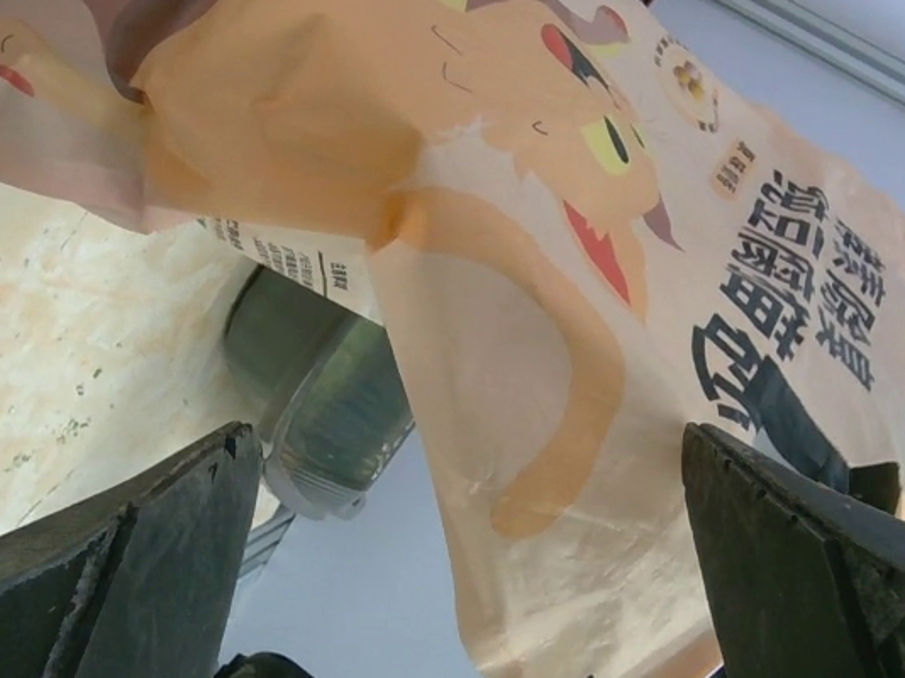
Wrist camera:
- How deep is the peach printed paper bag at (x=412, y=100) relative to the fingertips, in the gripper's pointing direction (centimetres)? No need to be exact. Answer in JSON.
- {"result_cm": 5}
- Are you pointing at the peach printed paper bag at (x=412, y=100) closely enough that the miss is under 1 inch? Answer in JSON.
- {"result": false}
